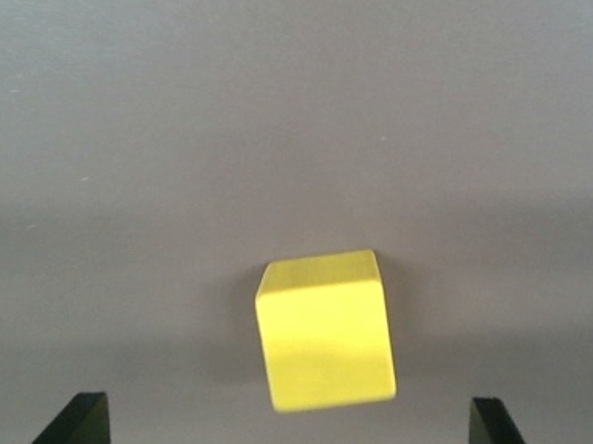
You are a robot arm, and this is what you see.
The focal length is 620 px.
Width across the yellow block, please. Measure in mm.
51 mm
